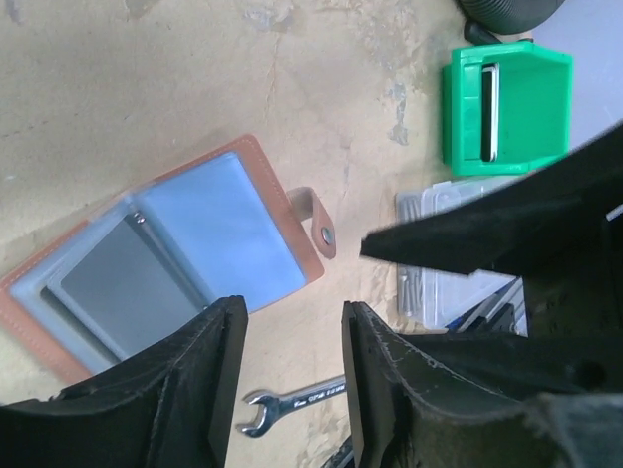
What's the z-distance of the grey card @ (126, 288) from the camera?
0.223 meters.
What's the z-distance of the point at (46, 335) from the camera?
0.212 meters.
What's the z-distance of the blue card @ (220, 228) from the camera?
0.258 meters.
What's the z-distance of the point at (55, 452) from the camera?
0.046 meters.
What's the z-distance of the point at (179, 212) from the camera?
0.241 meters.
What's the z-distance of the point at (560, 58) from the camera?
0.464 meters.
